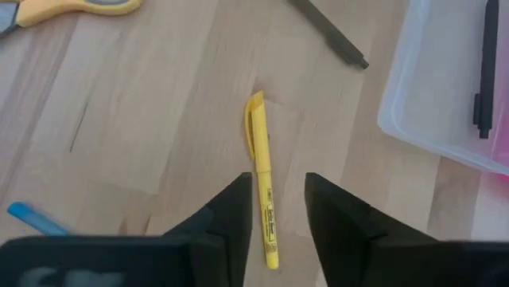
How far forward, along the gripper's axis, is the short yellow highlighter pen from the tips of the jaws? No need to be exact.
Answer:
approximately 8 cm
sideways and vertical correction to aim the gripper at the short yellow highlighter pen? No need to be exact.
Answer:
left by 1 cm; down by 5 cm
